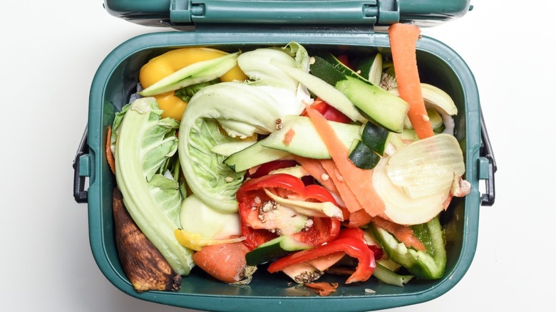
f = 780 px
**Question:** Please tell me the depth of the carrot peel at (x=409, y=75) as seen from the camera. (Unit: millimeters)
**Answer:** 464 millimeters

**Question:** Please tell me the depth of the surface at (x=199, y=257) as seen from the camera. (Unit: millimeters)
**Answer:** 479 millimeters

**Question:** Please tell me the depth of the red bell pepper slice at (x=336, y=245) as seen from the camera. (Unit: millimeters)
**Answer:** 467 millimeters

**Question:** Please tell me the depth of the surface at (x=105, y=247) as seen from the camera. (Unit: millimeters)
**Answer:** 468 millimeters

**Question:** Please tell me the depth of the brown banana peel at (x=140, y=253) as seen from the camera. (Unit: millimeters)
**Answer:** 470 millimeters

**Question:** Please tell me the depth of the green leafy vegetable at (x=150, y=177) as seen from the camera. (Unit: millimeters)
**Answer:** 476 millimeters

